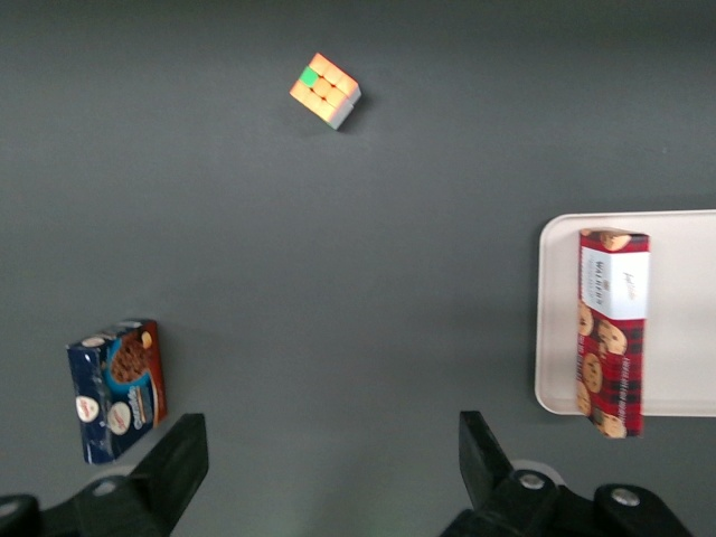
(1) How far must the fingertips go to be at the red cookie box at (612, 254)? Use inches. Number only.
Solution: 16.4
